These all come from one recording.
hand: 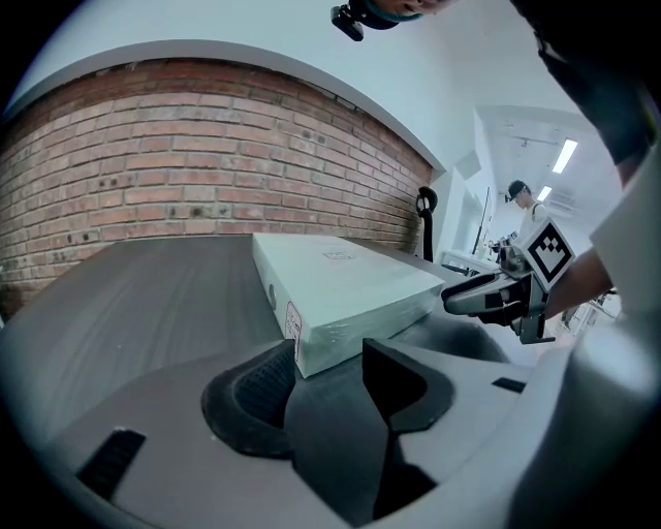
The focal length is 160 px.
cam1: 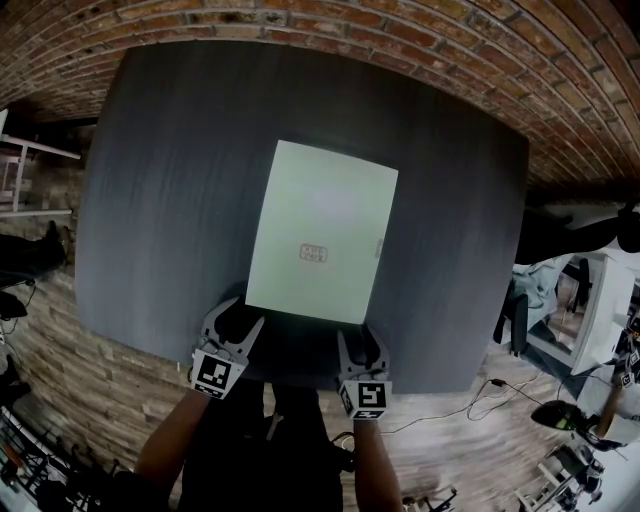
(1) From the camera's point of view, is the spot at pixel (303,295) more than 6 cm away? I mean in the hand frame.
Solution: yes
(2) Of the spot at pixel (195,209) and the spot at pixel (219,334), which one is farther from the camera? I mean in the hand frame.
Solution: Of the spot at pixel (219,334) and the spot at pixel (195,209), the one farther from the camera is the spot at pixel (195,209).
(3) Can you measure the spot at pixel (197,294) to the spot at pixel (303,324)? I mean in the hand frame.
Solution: The actual distance between the spot at pixel (197,294) and the spot at pixel (303,324) is close to 18.0 cm.
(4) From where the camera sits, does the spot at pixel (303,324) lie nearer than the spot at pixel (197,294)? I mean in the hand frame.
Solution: yes
